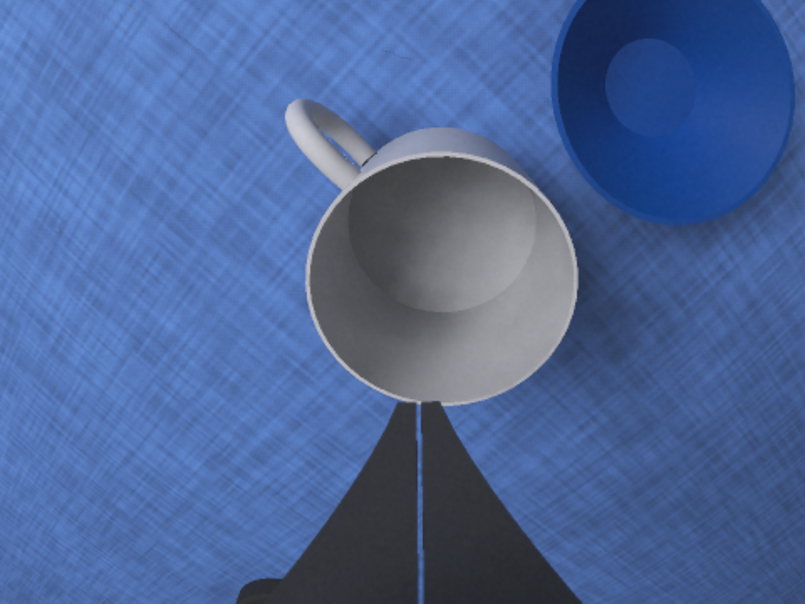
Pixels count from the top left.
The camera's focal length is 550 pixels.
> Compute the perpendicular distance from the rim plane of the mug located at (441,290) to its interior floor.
3.3 in
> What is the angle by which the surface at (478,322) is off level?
90 degrees
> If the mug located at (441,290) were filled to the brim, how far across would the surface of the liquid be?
3.7 in
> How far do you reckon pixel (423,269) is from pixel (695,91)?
6.6 in
